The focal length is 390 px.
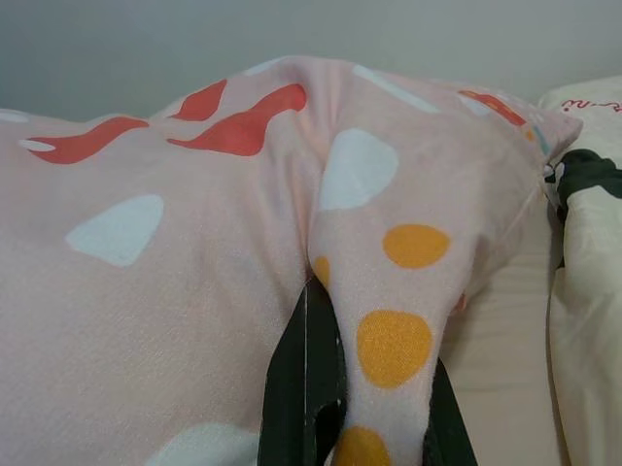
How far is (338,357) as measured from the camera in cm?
7.1

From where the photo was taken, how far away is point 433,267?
84mm

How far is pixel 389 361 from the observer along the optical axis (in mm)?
68

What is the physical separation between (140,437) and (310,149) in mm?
92

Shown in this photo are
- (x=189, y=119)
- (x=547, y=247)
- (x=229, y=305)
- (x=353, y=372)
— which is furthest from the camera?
(x=547, y=247)

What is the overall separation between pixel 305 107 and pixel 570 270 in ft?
0.843

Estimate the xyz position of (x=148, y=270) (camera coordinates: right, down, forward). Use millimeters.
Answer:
(-39, 11, 90)

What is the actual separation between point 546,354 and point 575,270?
2.80 inches

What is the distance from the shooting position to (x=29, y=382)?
73mm

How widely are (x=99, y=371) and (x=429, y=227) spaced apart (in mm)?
79

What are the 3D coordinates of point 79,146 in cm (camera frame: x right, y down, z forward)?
(-9.0, -3.0, 14.6)

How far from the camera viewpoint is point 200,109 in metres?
0.181

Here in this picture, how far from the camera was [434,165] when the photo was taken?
0.394 feet

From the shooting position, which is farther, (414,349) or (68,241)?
(68,241)

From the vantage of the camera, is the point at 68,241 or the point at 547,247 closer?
the point at 68,241

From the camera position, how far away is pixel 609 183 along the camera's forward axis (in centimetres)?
37.6

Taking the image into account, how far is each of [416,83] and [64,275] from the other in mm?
151

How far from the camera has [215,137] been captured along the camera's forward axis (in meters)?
0.147

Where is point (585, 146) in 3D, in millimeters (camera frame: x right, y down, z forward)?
(320, -93, 458)

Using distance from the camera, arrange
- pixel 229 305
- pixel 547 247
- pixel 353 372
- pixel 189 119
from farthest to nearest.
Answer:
1. pixel 547 247
2. pixel 189 119
3. pixel 229 305
4. pixel 353 372

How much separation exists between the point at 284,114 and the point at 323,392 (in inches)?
4.43

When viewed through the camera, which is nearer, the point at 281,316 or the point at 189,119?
the point at 281,316

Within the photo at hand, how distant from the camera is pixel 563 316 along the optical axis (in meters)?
0.272
